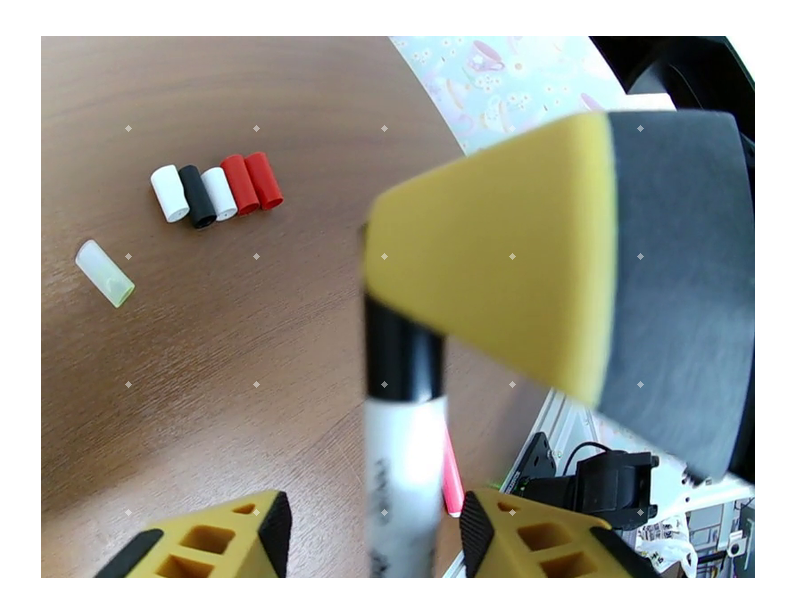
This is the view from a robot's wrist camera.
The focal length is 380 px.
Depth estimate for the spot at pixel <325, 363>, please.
From the lens, the spot at pixel <325, 363> is about 23.7 cm away.
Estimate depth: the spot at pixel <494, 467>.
Along the camera's viewing axis, the spot at pixel <494, 467> is 33.3 cm out.
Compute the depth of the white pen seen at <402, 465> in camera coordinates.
In camera coordinates, the white pen seen at <402, 465> has a depth of 6.2 cm.
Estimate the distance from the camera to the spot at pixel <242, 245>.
The spot at pixel <242, 245> lies at roughly 21.7 cm from the camera.
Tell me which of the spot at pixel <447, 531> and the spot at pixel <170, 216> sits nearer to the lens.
Comparing how far the spot at pixel <447, 531> and the spot at pixel <170, 216> are from the camera, the nearer is the spot at pixel <170, 216>.
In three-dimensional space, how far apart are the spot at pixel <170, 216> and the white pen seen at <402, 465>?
The distance separating the spot at pixel <170, 216> and the white pen seen at <402, 465> is roughly 18.5 cm.
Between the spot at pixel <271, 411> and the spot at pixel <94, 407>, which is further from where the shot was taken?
Comparing how far the spot at pixel <94, 407> and the spot at pixel <271, 411> are from the camera, the farther is the spot at pixel <271, 411>.
